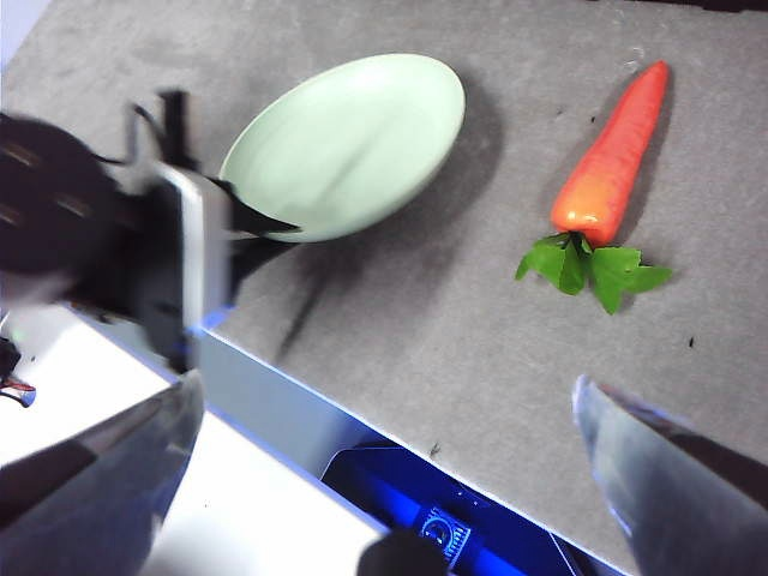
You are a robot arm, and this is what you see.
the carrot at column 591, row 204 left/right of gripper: right
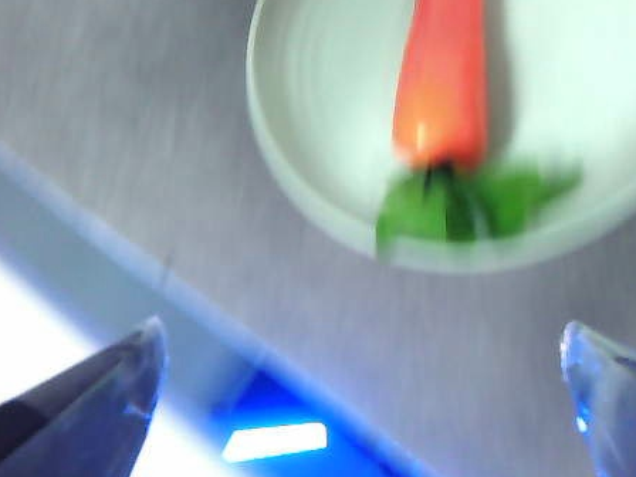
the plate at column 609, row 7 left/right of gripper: right
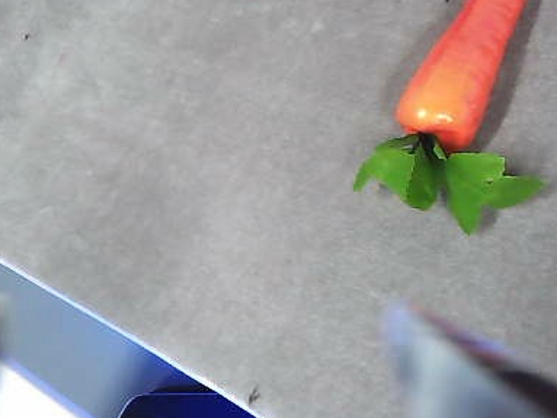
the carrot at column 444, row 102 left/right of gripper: right
